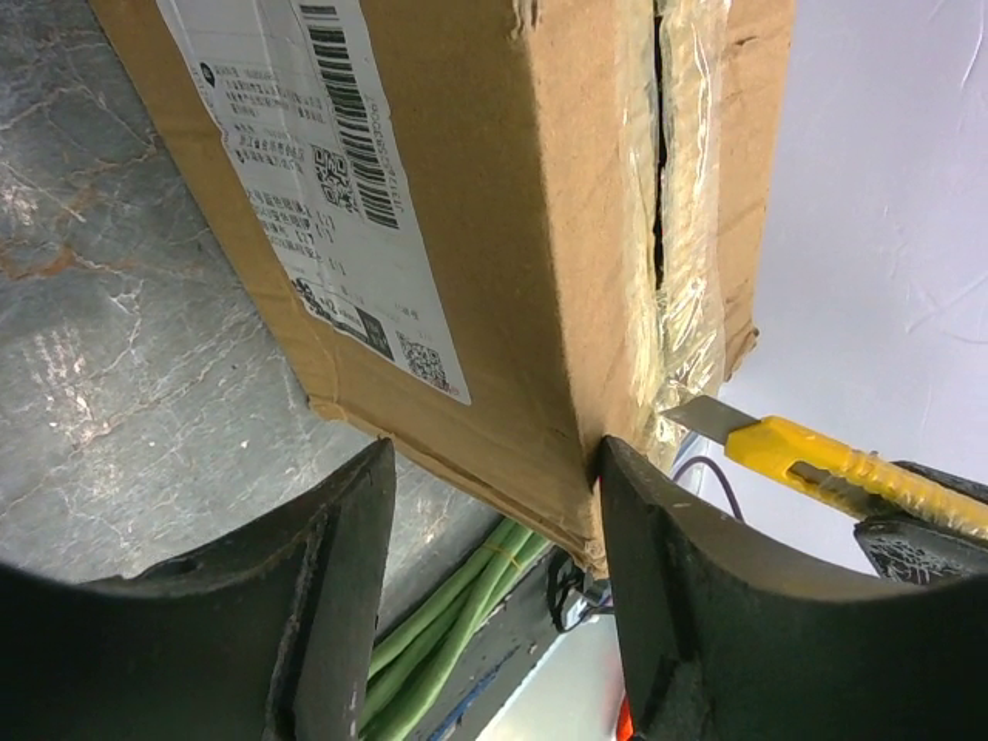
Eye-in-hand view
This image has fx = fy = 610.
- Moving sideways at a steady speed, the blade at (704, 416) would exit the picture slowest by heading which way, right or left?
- left
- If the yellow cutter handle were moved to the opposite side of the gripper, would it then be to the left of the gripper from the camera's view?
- yes
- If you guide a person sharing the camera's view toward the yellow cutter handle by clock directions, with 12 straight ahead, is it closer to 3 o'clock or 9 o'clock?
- 3 o'clock
